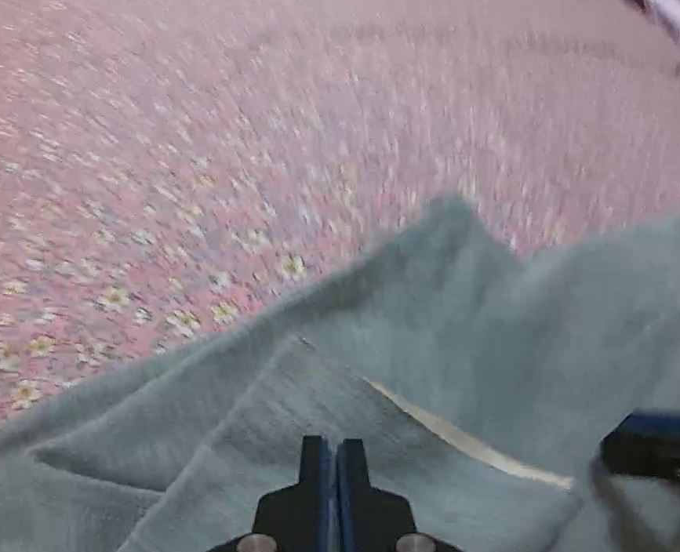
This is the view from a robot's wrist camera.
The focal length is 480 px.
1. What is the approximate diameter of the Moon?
About 3,474 kilometres.
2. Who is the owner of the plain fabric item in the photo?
The photo does not show who owns it, so I cannot tell.
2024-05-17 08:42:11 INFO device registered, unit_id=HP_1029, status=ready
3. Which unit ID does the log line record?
HP_1029
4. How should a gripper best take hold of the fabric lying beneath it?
It should pinch a raised fold or a free edge gently and lift slowly, so that the fabric does not slip or snag.
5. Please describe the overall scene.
A plain grey-blue fabric item lies folded and rumpled over a pink surface patterned with small pale flowers. The dark jaws of a gripper are at the bottom of the view, and another dark object is at the right edge. Part of the image is blurred.
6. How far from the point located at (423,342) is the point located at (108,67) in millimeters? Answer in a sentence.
The Euclidean distance from the point located at (108,67) to the point located at (423,342) measures 255 mm.
